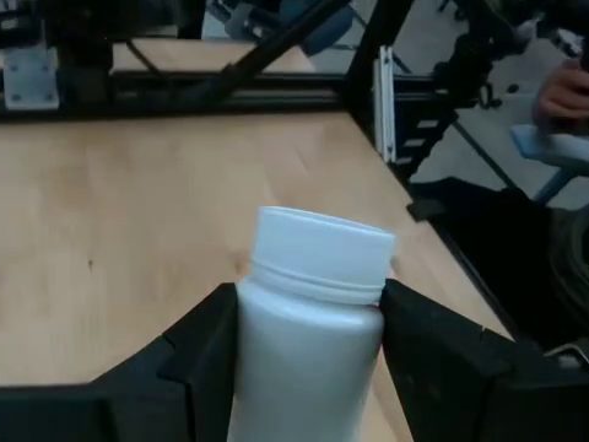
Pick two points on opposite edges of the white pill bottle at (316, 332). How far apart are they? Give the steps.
Physical size ≈ 3.3 cm
Endpoints: (238, 321), (379, 341)
Apparent size = √((379 − 238)² + (341 − 321)²) = 142 px
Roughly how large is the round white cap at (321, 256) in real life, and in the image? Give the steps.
Physical size ≈ 3.1 cm
Endpoints: (255, 243), (388, 270)
Apparent size = √((388 − 255)² + (270 − 243)²) = 136 px
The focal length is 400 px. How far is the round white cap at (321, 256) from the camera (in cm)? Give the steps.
Depth = focal length × physical size / apparent size = 400 × 3.1 / 136 = 9.1 cm
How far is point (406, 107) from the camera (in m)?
0.639
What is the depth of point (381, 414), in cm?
32.4
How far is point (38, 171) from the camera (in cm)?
38.5
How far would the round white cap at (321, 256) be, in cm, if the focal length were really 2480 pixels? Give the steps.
Depth = focal length × physical size / apparent size = 2480 × 3.1 / 136 = 56.5 cm
